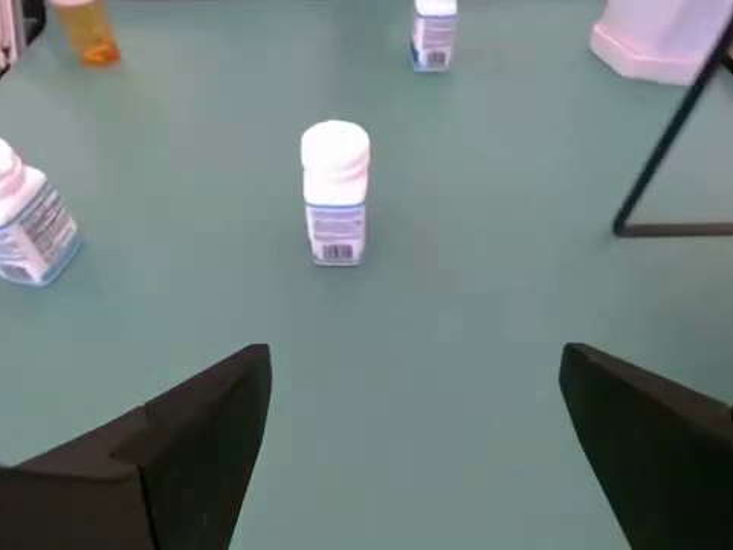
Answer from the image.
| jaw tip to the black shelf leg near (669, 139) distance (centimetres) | 26 |
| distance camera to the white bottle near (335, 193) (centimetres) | 28 |
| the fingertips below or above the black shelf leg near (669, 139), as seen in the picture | below |
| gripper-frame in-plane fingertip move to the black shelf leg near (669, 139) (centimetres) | right by 17; up by 3 |
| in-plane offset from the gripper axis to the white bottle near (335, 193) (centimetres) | left by 3; up by 0 |
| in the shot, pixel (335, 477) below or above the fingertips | below |
